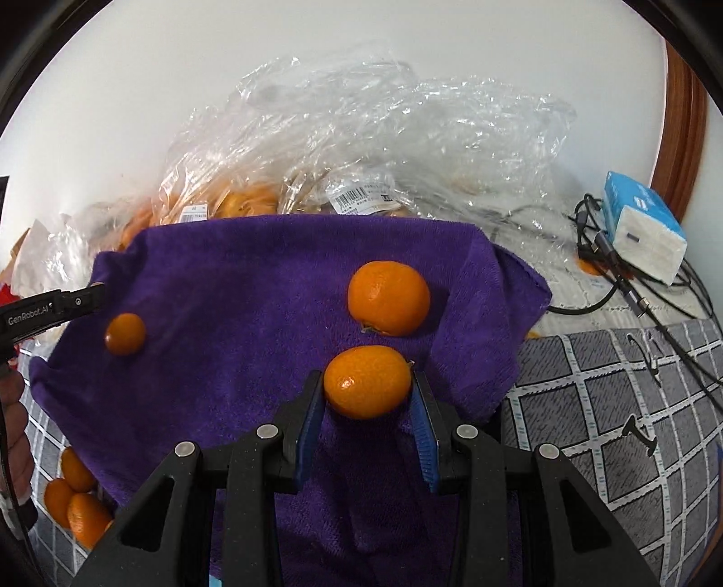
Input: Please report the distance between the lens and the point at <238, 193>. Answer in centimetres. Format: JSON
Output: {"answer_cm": 24.9}
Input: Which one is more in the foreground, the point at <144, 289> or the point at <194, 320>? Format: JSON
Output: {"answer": "point at <194, 320>"}
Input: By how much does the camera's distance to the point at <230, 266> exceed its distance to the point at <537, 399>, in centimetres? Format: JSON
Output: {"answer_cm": 9.5}
